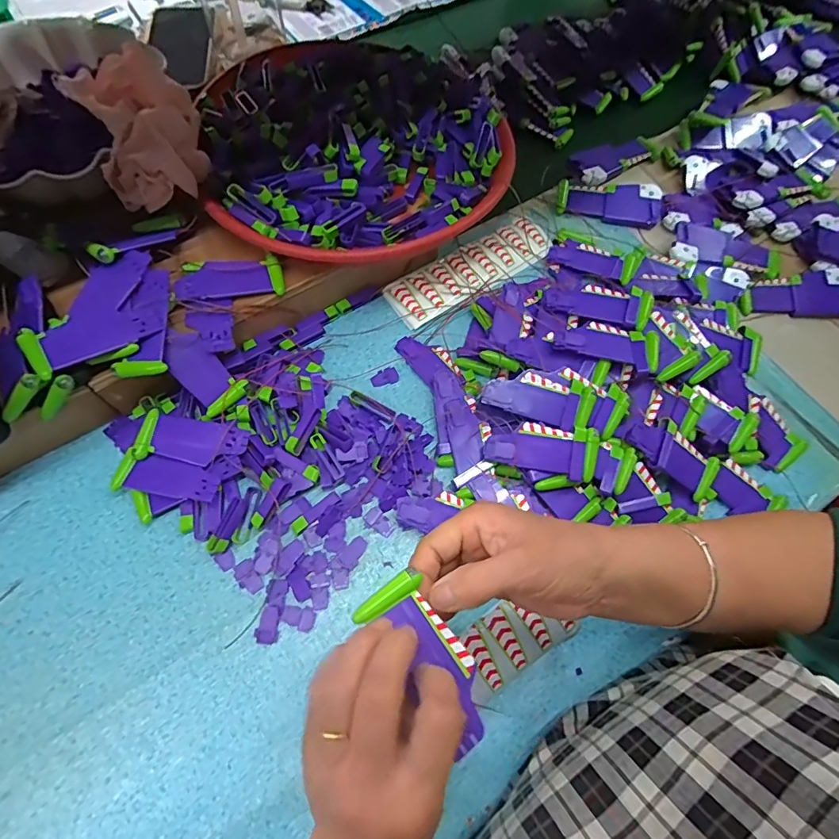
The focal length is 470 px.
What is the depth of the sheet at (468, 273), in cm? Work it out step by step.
Endpoints: (395, 311), (543, 230)
Physical size ~ 18.3 cm
Size in pixels = sqrt((543 - 395)**2 + (311 - 230)**2) = 169 px
Depth = focal length * physical size / size in pixels = 470 * 18.3 / 169 = 50.9 cm
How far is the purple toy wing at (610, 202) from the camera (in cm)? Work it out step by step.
Endpoints: (557, 202), (664, 207)
Physical size ~ 12.7 cm
Size in pixels = sqrt((664 - 557)**2 + (207 - 202)**2) = 107 px
Depth = focal length * physical size / size in pixels = 470 * 12.7 / 107 = 55.8 cm
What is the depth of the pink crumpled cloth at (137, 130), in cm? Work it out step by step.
Endpoints: (118, 52), (195, 198)
Physical size ~ 14.2 cm
Size in pixels = sqrt((195 - 118)**2 + (198 - 52)**2) = 165 px
Depth = focal length * physical size / size in pixels = 470 * 14.2 / 165 = 40.4 cm
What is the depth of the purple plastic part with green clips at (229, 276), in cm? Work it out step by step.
Endpoints: (174, 284), (283, 274)
Physical size ~ 9.5 cm
Size in pixels = sqrt((283 - 174)**2 + (284 - 274)**2) = 109 px
Depth = focal length * physical size / size in pixels = 470 * 9.5 / 109 = 41.0 cm
